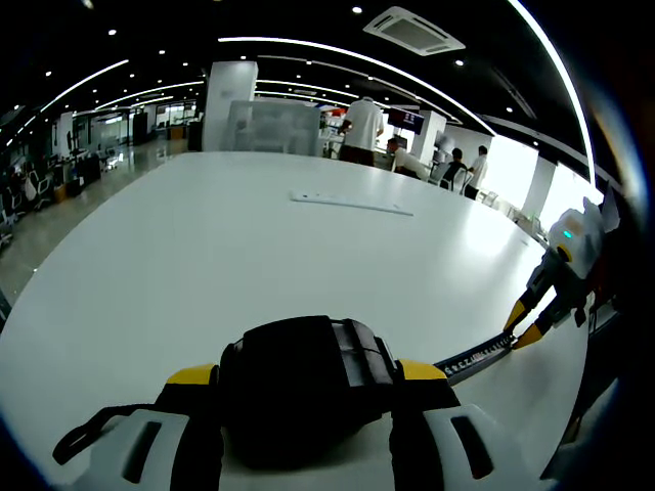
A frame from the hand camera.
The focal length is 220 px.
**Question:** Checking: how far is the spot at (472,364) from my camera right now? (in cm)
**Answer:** 15.1 centimetres.

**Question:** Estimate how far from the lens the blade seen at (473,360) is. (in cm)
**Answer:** 15.5 centimetres.

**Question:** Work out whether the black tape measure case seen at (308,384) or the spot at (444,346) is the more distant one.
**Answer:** The spot at (444,346).

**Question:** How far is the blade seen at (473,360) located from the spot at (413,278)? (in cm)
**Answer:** 13.7 centimetres.

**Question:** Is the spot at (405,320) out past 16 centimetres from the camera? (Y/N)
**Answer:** Y.

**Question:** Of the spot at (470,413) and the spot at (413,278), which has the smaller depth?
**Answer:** The spot at (470,413).

